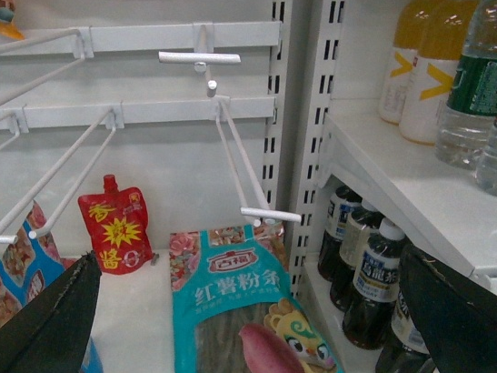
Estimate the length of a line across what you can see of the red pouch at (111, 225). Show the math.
Real size ≈ 9.3 cm
Endpoints: (89, 233), (147, 214)
Size in pixels = sqrt((147 - 89)^2 + (233 - 214)^2) = 61 px
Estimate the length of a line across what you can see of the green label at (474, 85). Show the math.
Real size ≈ 5.2 cm
Endpoints: (471, 113), (478, 58)
Size in pixels = sqrt((478 - 471)^2 + (113 - 58)^2) = 55 px
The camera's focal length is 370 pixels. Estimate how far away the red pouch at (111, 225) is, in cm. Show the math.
Distance from the camera = focal length * real size / size in pixels = 370 * 9.3 / 61 = 56.4 cm
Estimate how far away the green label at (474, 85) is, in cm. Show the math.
Distance from the camera = focal length * real size / size in pixels = 370 * 5.2 / 55 = 35.0 cm
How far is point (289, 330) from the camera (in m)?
0.447
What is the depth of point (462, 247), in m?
0.276
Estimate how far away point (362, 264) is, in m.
0.481
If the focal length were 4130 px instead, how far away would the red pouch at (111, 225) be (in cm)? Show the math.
Distance from the camera = focal length * real size / size in pixels = 4130 * 9.3 / 61 = 629.7 cm
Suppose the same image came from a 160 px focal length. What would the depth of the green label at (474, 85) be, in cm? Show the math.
Distance from the camera = focal length * real size / size in pixels = 160 * 5.2 / 55 = 15.1 cm
